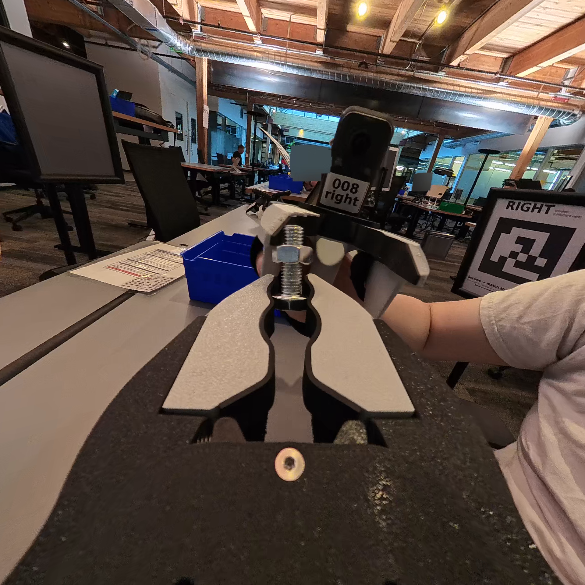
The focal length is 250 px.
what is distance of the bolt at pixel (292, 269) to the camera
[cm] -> About 11.2 cm.
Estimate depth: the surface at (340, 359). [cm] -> About 7.8 cm.
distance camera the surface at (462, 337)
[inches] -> About 14.8 in.
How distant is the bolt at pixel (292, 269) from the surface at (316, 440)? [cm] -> About 25.5 cm.
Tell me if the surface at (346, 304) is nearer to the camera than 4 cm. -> No.
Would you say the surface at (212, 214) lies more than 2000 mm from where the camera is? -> Yes.
